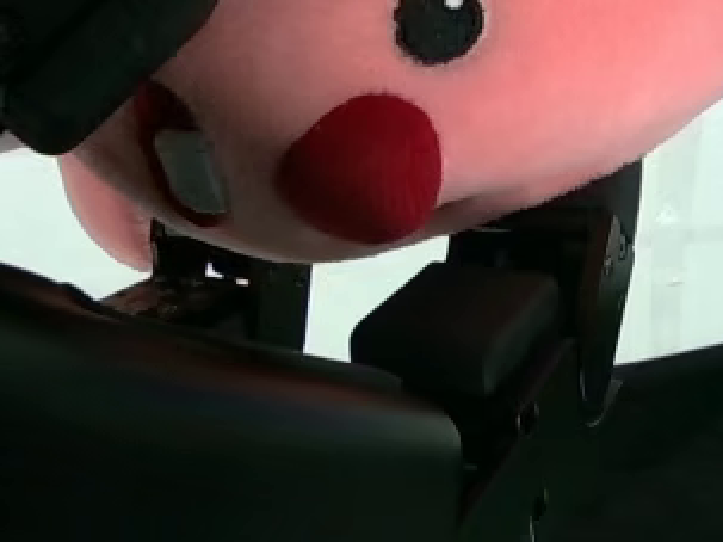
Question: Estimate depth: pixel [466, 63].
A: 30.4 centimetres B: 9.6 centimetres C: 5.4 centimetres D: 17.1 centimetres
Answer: B

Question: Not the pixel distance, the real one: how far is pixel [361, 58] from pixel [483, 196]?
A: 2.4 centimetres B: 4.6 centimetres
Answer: A

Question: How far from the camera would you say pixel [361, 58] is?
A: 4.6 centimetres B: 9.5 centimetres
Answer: B

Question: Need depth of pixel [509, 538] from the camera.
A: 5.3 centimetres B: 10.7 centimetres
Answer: B

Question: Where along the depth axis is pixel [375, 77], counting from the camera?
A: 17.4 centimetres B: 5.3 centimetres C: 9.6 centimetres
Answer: C

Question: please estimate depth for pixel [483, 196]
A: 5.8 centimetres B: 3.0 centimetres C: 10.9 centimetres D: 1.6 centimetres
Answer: C

